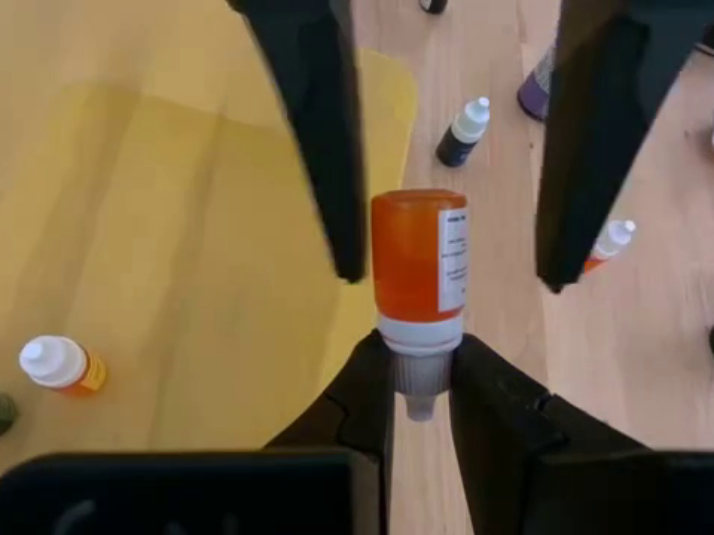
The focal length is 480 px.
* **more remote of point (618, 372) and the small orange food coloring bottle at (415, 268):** Point (618, 372).
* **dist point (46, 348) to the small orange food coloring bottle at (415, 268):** 5.6 inches.
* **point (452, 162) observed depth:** 11.2 inches.
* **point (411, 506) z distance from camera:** 8.2 inches.
